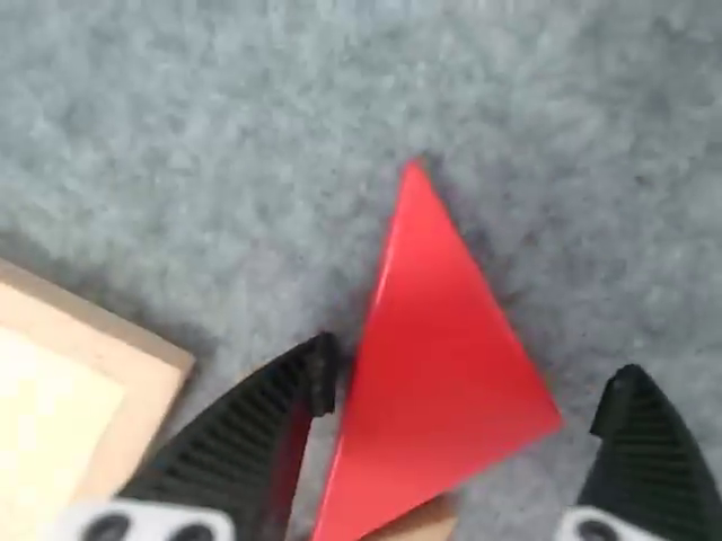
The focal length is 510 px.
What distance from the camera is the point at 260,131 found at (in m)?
0.103

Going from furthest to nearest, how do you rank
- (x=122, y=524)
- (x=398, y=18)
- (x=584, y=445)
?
(x=584, y=445), (x=398, y=18), (x=122, y=524)

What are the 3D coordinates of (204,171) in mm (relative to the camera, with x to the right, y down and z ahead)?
(-34, -20, 104)

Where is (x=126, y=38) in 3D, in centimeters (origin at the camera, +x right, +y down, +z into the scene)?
(-4.6, -4.4, 9.7)

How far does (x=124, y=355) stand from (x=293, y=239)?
0.136 ft

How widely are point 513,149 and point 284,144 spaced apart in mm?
47

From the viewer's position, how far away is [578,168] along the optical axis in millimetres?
108

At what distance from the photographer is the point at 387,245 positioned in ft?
0.358

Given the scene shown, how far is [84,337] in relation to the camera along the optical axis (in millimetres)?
102

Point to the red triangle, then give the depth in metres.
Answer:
(434,372), 0.113 metres

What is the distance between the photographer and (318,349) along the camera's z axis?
0.356 feet

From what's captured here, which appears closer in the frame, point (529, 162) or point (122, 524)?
point (122, 524)

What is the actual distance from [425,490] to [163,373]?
0.067 metres

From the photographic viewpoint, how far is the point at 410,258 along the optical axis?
10.9cm

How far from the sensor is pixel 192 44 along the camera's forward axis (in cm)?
9.8

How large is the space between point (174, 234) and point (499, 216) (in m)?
0.069

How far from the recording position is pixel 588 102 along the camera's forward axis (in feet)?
0.342
